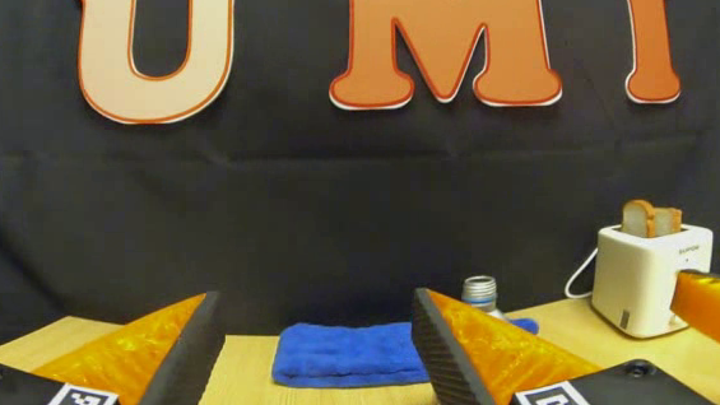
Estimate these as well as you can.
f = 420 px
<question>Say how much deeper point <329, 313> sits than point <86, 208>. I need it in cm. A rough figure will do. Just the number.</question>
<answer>12</answer>
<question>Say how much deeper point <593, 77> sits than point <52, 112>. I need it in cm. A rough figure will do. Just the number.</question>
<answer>8</answer>
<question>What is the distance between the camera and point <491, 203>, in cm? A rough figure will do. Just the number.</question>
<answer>58</answer>
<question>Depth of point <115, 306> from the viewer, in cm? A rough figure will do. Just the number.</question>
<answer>55</answer>
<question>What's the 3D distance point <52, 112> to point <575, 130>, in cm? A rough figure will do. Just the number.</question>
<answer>78</answer>
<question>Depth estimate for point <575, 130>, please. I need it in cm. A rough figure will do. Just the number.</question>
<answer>55</answer>
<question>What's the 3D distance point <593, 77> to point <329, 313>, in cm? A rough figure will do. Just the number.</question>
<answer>58</answer>
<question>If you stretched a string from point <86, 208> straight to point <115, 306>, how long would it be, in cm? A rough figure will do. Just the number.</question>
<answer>19</answer>
